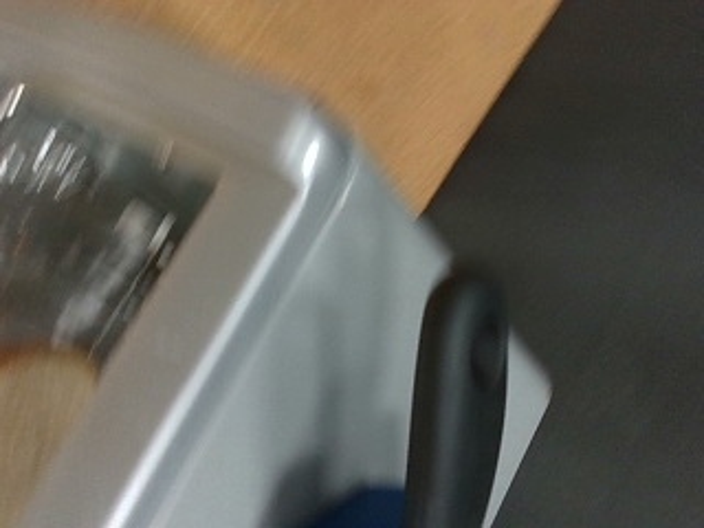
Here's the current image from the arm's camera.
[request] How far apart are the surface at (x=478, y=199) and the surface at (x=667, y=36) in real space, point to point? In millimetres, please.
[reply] 202
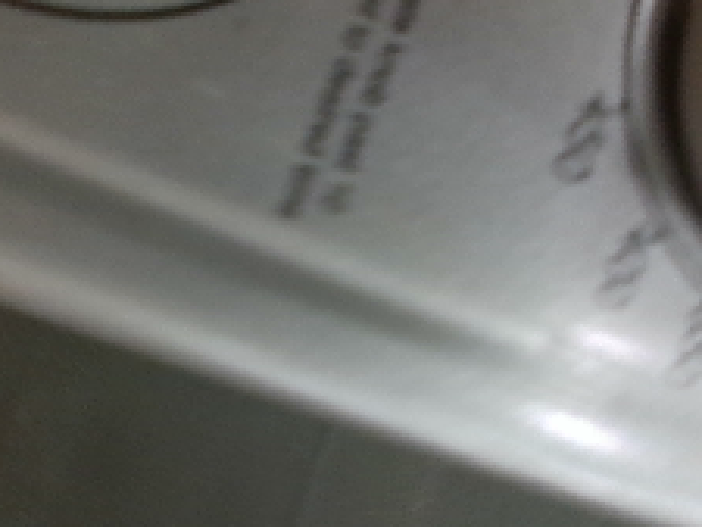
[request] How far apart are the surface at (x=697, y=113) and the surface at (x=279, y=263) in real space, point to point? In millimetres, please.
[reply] 30
